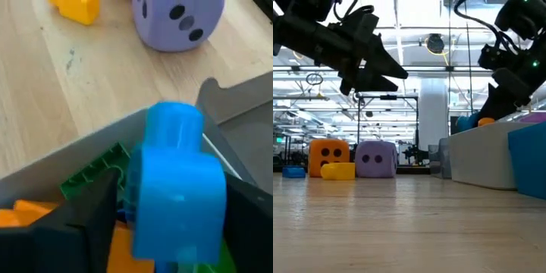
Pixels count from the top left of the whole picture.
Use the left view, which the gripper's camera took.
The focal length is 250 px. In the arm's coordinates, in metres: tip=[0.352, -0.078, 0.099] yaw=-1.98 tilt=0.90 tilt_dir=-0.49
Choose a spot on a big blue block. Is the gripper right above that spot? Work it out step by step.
Big blue block: pixel (174, 182)
Going straight down, the gripper lands at: (166, 179)
Error right in the picture ~ -0.002 m
Error up in the picture ~ -0.011 m
Picture right, in the arm's axes = (cos(yaw), sin(yaw)) = (cos(-1.98), sin(-1.98)) = (-0.398, -0.917)
Picture up, in the arm's axes = (-sin(yaw), cos(yaw)) = (0.917, -0.398)
Move = error right * picture right + error up * picture up = -0.002 * (-0.398, -0.917) + (-0.011) * (0.917, -0.398) = (-0.009, 0.006) m
Goal = tip + move = (0.352, -0.078) + (-0.009, 0.006) = (0.343, -0.072) m
Length of the move = sqrt((-0.009)**2 + 0.006**2) = 0.011 m
Lined up (within 0.02 m)? 0.011 < 0.02, so yes
